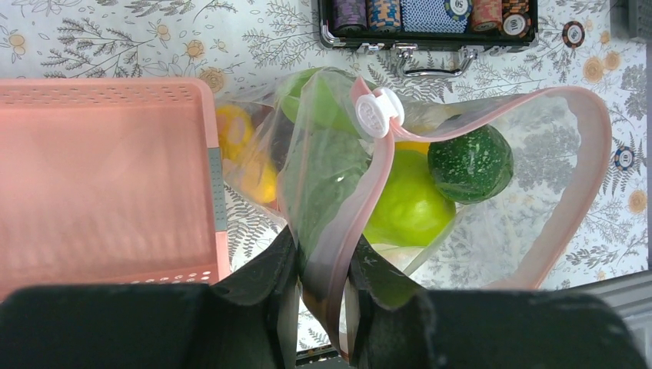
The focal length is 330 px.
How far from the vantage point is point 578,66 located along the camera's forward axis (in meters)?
0.508

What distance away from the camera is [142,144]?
0.367 m

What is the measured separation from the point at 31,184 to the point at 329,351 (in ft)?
1.306

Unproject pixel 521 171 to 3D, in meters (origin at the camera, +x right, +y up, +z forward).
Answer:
(0.293, 0.024, 0.495)

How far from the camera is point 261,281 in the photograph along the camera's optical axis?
0.081 metres

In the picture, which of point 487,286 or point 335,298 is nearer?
point 335,298

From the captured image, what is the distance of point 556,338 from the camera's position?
31mm

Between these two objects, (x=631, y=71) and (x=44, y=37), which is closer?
(x=44, y=37)

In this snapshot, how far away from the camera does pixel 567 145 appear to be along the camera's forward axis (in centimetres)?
51.2

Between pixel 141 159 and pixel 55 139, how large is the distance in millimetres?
85

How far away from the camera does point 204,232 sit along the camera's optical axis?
0.387m

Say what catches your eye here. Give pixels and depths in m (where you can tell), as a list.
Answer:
- yellow citrus (244, 153)
- pink zipper (369, 192): 0.109 m
- white slider (378, 114): 0.109 m
- lime-green fruit (407, 207): 0.209 m

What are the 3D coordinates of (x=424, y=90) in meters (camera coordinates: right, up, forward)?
(0.131, 0.133, 0.448)

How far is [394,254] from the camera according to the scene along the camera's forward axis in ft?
0.749

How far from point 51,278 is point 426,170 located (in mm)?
404

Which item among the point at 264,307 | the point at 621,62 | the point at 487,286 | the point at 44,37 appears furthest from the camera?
the point at 621,62

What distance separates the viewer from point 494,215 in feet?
1.603

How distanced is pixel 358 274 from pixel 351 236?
0.74 inches
